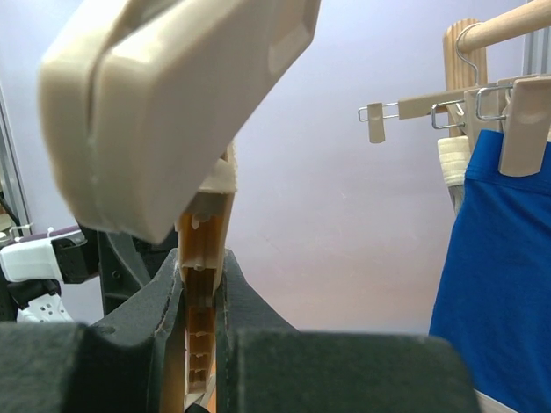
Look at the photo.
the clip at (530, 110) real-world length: 0.055 m
